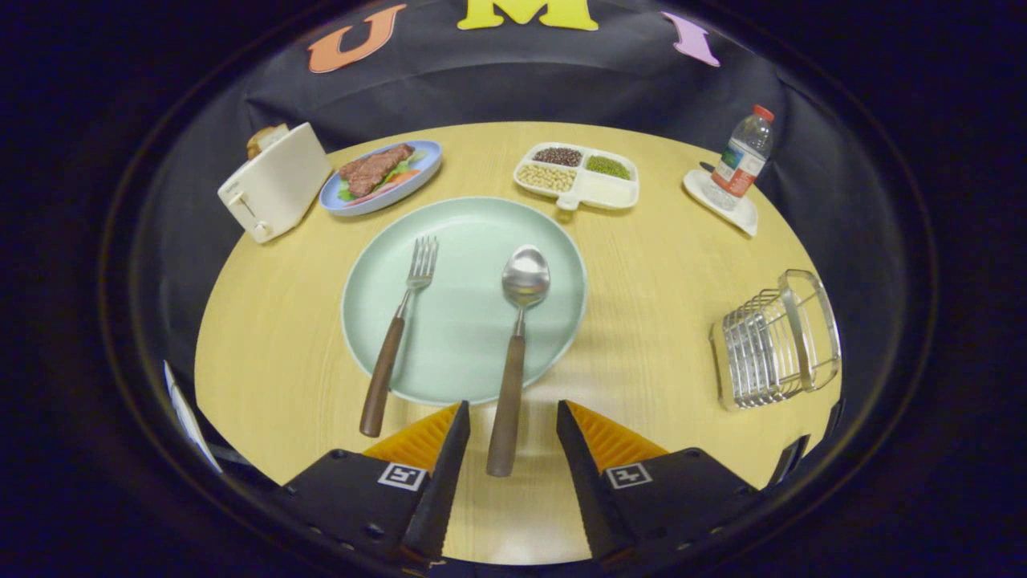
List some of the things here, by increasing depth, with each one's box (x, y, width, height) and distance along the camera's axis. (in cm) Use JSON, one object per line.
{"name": "light green plate", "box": [341, 197, 246, 208], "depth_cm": 18.8}
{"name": "spoon with wooden handle", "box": [486, 245, 64, 232], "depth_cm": 20.7}
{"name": "fork with wooden handle", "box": [359, 237, 79, 201], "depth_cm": 22.4}
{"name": "white divided tray", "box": [514, 142, 125, 68], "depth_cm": 28.1}
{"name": "meat steak", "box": [339, 144, 75, 53], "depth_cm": 29.1}
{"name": "blue oval plate", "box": [319, 140, 123, 76], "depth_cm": 33.3}

